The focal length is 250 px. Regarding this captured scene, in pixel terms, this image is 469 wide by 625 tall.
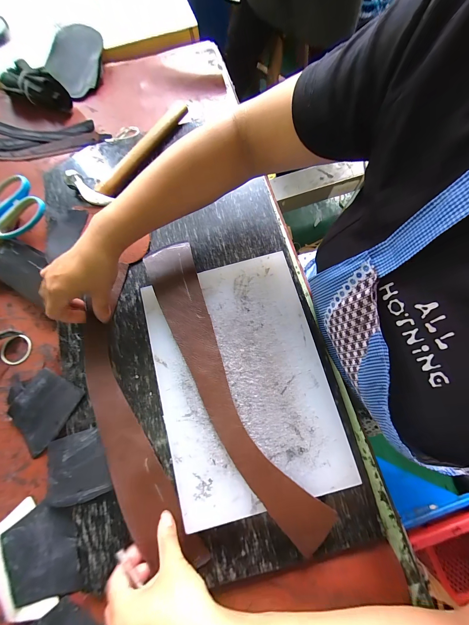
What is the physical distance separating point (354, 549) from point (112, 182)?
598 mm

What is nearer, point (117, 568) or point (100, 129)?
point (117, 568)

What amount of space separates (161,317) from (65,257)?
128 millimetres

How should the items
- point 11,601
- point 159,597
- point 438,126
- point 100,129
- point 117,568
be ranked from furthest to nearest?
point 100,129 > point 11,601 > point 117,568 > point 159,597 > point 438,126

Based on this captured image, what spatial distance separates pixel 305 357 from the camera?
12.13 inches

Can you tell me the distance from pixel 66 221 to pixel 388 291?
0.460m

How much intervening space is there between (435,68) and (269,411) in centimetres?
31.4

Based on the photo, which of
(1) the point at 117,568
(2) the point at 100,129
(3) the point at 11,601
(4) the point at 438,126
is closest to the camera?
(4) the point at 438,126

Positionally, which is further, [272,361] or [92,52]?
[92,52]

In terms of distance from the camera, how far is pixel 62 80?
466mm

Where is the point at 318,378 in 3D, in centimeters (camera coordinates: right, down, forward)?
(10.3, 8.1, 30.2)

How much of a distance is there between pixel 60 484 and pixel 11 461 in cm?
8.6

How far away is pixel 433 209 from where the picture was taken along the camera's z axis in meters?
0.171

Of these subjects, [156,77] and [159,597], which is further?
[156,77]

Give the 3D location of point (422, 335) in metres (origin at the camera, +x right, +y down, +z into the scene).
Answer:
(0.150, 0.018, 0.197)

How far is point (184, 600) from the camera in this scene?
21.7cm

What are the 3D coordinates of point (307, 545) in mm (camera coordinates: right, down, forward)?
(80, 256, 271)

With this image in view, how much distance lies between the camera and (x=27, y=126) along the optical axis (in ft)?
1.533

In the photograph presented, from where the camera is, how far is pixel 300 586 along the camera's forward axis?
0.283 m

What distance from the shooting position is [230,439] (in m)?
0.286

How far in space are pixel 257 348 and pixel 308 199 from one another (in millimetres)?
881

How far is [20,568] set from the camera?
290 mm

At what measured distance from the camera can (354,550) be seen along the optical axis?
287mm
